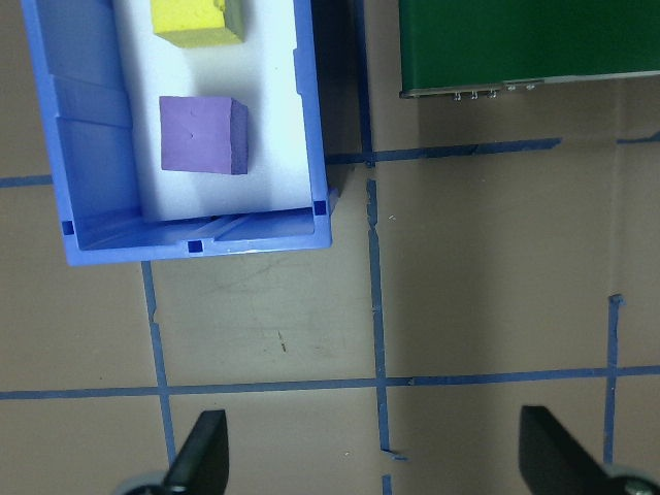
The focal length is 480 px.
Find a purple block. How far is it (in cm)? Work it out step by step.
Pixel: (203, 134)
Edge pixels: (161, 135), (246, 135)
Size in pixels = 246 - 161 = 85 px
Real size ~ 7.3 cm
Distance from the camera = focal length * real size / size in pixels = 480 * 7.3 / 85 = 41.2 cm
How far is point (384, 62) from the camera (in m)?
0.45
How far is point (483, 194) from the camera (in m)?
0.47
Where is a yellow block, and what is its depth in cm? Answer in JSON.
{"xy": [195, 21], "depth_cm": 37.1}
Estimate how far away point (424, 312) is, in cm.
49.6
